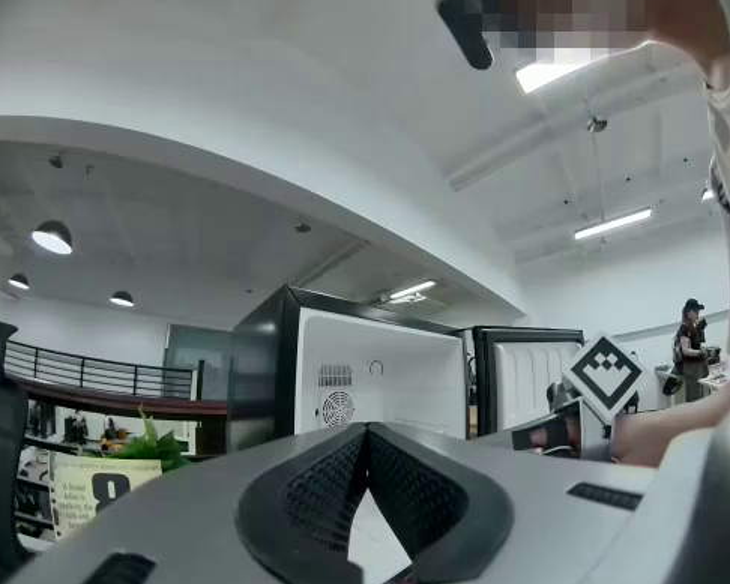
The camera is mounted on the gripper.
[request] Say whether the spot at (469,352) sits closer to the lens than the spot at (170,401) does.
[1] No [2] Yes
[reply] [2]
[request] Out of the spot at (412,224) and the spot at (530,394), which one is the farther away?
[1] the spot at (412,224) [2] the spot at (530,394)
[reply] [1]
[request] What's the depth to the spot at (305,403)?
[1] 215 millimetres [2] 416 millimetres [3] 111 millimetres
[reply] [2]
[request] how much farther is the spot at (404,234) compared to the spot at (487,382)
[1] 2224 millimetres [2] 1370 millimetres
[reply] [2]
